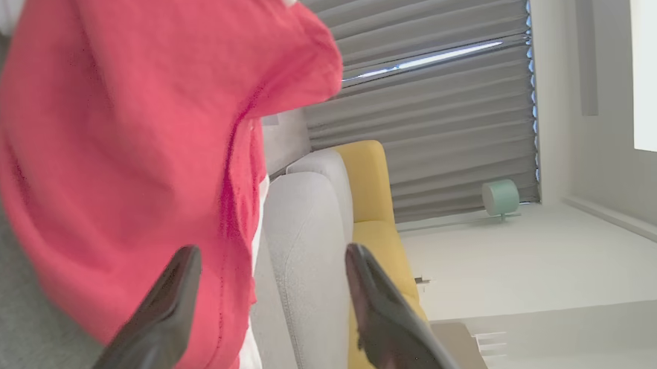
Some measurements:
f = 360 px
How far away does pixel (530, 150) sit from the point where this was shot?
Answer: 3.65 m.
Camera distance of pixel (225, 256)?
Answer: 0.16 m.
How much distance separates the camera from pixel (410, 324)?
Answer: 0.08 m.
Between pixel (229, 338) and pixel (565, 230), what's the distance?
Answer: 3.32 m.
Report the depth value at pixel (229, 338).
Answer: 0.17 m.
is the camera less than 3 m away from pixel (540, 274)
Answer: Yes.
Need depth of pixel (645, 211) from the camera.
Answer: 2.77 m.
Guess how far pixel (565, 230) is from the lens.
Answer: 2.94 m.
